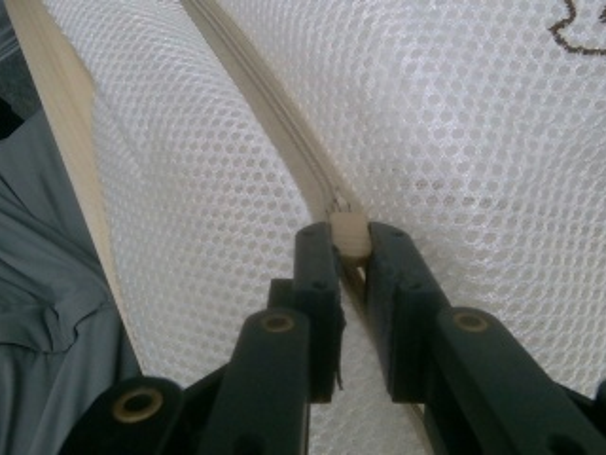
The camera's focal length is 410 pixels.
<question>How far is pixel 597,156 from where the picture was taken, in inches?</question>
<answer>4.8</answer>
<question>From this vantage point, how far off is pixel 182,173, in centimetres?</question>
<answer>12.3</answer>
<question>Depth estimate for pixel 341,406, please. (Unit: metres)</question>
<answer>0.092</answer>
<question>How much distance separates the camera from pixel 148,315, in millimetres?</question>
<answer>145</answer>
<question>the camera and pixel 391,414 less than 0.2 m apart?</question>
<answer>yep</answer>
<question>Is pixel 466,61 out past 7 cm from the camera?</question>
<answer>yep</answer>
